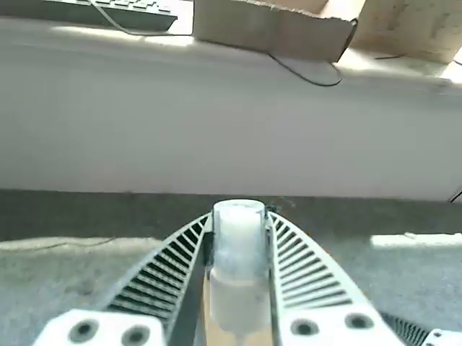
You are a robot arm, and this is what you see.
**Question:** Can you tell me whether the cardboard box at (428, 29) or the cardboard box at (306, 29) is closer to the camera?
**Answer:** the cardboard box at (306, 29)

